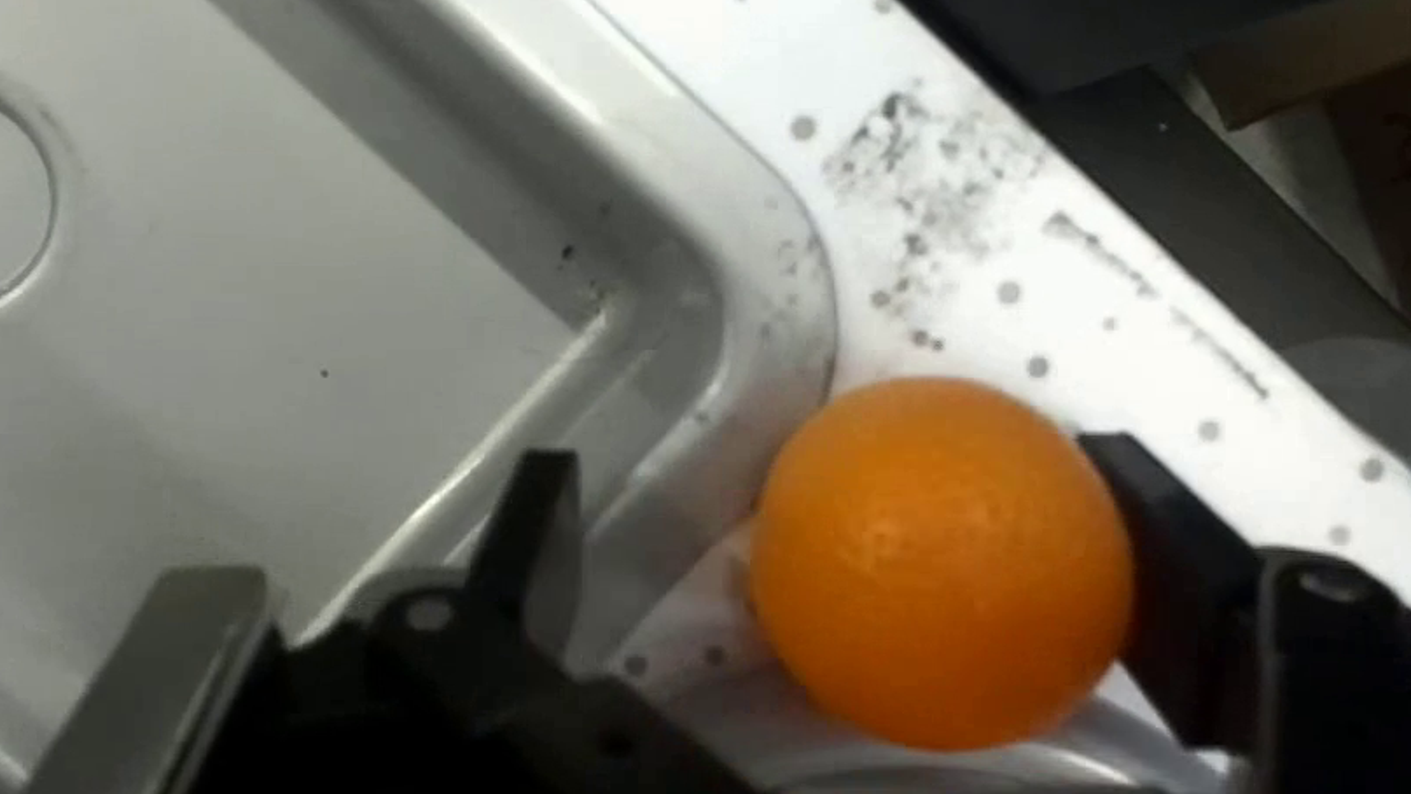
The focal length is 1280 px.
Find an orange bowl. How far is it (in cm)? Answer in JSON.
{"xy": [941, 565], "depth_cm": 13.6}
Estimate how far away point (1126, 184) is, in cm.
71.9
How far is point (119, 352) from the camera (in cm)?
22.8
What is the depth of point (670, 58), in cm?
16.6
